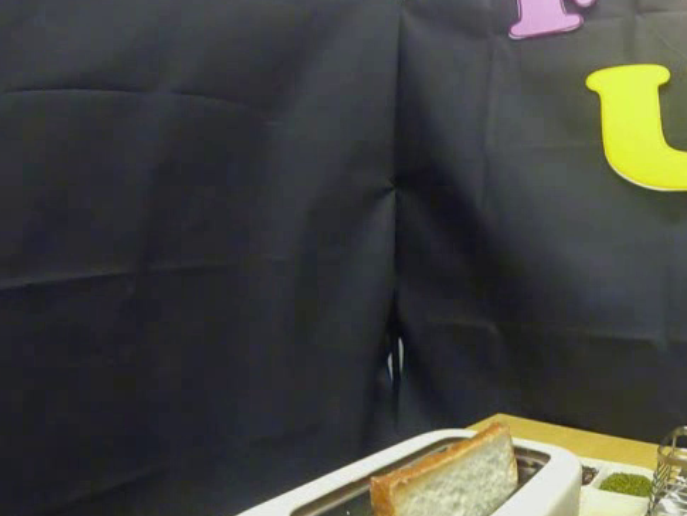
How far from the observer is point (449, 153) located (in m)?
0.884

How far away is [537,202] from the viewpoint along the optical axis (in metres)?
0.730

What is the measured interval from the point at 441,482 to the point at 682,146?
2.249 ft

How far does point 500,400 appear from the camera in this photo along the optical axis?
29.25 inches

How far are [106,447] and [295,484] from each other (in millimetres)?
384

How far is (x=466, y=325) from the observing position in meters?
0.812

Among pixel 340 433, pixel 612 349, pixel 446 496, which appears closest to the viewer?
pixel 446 496

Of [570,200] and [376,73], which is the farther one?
[376,73]

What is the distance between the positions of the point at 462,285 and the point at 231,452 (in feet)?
1.816

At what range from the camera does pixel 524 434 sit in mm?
620

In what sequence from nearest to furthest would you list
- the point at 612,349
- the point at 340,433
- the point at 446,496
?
the point at 446,496
the point at 612,349
the point at 340,433

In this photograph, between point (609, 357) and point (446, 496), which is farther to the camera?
point (609, 357)

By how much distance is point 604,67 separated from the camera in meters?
0.673

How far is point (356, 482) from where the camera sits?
22.5cm

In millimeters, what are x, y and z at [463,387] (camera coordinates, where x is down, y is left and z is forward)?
(281, -225, 809)

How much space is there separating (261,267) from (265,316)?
99 millimetres

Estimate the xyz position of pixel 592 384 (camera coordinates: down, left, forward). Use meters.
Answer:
(0.221, -0.388, 0.611)

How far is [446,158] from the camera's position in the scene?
889mm

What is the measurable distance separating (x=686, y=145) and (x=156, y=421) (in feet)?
3.279

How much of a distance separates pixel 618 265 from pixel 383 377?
0.537 meters

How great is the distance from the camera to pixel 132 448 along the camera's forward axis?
658 millimetres

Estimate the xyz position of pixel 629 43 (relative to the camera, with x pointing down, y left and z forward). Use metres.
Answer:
(-0.508, -0.459, 0.642)
